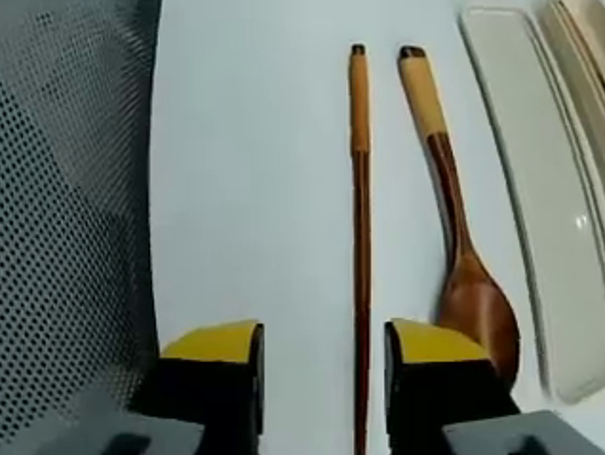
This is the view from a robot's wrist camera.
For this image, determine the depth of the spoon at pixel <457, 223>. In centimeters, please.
17.7 cm.
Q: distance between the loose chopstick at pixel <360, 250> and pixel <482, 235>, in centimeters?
6.1 cm.
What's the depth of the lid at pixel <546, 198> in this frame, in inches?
7.3 in.
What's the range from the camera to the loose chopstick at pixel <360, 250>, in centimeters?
17.9 cm.
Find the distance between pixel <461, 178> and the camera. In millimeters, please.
188 mm.
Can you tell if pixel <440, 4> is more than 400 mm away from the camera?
No.
